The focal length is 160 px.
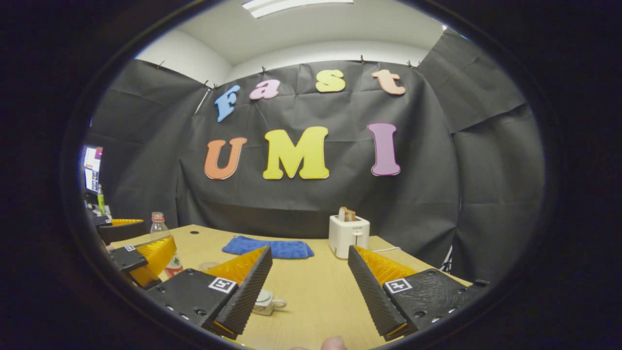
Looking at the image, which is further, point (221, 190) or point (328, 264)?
point (221, 190)

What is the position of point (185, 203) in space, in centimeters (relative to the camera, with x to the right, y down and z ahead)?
(-104.3, 12.6, 103.8)

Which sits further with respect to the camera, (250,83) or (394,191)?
(250,83)

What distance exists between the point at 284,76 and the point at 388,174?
1.131 metres

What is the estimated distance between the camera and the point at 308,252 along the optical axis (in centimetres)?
61.1

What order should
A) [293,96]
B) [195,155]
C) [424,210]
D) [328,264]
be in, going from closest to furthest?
[328,264] < [424,210] < [293,96] < [195,155]

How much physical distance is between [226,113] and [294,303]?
4.702 feet

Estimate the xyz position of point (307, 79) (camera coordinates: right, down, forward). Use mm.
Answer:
(-12, -905, 896)

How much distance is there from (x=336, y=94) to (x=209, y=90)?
1359mm

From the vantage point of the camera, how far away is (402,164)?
730 mm

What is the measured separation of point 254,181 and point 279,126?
407 mm

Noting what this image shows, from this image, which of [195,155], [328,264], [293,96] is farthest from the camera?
[195,155]

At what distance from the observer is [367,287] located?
84 millimetres

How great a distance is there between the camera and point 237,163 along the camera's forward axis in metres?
0.940

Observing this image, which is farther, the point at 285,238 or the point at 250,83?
the point at 250,83

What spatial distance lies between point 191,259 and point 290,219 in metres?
0.556

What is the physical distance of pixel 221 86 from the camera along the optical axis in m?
1.100

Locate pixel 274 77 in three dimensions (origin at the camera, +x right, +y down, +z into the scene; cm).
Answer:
(-28.7, -104.6, 97.3)

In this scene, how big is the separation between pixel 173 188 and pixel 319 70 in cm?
161.1

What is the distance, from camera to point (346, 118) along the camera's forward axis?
81.5 centimetres

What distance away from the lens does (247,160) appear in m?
0.928

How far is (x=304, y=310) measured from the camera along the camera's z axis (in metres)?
0.248

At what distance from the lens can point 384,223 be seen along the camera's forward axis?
778 millimetres
